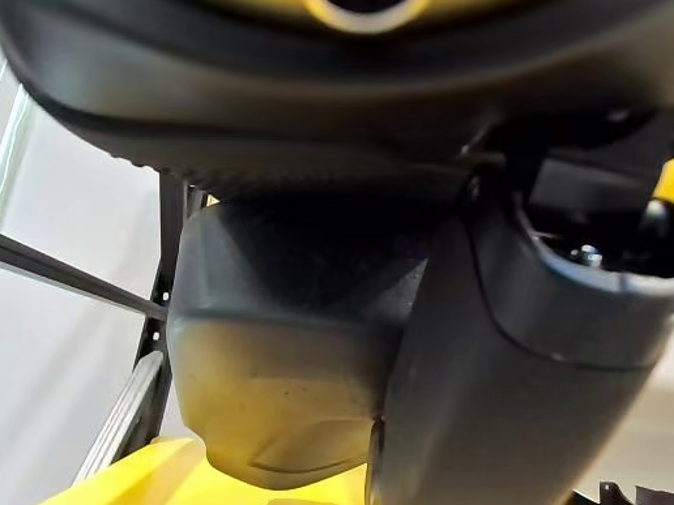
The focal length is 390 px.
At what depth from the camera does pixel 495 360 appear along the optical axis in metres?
0.058

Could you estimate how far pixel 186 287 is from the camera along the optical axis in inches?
3.61

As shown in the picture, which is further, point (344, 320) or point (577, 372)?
point (344, 320)

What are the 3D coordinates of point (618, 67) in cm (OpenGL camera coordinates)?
(3.4, 2.2, -4.8)

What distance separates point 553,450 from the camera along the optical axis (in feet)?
0.199

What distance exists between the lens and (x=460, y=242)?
6.3 cm

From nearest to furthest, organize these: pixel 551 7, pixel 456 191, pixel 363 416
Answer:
pixel 551 7 → pixel 456 191 → pixel 363 416

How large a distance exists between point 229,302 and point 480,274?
52 mm

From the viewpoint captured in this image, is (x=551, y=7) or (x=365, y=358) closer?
(x=551, y=7)

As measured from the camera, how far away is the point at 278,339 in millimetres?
84

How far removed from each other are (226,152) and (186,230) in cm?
4.2

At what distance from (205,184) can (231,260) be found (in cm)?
1.8

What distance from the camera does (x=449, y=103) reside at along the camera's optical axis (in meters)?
0.052

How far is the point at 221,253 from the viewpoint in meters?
0.090

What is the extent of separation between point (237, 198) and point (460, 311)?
2.19 inches

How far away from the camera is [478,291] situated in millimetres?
59

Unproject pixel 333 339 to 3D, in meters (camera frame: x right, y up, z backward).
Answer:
(-0.001, -0.019, -0.083)

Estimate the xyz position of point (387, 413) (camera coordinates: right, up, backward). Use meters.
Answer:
(0.011, -0.036, -0.085)

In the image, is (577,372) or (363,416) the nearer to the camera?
(577,372)

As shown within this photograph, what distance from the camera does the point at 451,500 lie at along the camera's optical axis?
0.236ft

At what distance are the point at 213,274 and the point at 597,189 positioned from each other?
0.240 feet

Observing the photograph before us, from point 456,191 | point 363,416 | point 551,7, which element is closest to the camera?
point 551,7
